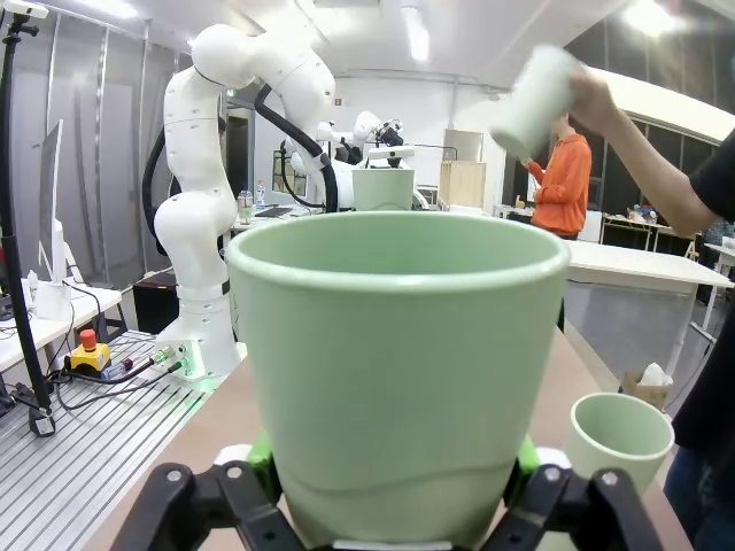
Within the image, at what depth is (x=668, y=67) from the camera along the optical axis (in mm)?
4343

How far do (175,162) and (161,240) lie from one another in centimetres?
16.1

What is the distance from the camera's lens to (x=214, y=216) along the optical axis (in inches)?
30.37

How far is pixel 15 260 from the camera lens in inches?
17.00

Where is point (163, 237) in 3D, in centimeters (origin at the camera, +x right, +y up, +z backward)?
(-38.7, 9.9, -71.8)

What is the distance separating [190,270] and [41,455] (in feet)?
1.539

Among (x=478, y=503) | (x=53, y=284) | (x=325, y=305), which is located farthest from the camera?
(x=53, y=284)

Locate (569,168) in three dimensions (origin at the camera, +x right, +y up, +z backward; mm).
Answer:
(1120, 670, -2034)

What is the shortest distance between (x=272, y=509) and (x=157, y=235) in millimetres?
755

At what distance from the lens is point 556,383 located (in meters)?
0.629

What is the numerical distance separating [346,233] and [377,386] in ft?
0.202

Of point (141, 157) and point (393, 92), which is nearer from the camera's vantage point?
point (141, 157)

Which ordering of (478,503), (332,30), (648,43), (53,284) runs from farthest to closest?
(648,43) > (332,30) > (53,284) > (478,503)

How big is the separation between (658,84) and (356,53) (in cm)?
447.0

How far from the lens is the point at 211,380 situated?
83.3 centimetres

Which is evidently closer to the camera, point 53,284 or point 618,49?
point 53,284

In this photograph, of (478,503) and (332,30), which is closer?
(478,503)

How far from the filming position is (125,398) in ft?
2.427

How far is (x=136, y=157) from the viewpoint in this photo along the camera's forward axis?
141.86 inches

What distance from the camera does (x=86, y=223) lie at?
2.995 m

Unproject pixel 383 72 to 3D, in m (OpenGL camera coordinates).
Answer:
(0.232, 3.097, -5.362)

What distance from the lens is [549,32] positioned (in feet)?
9.379
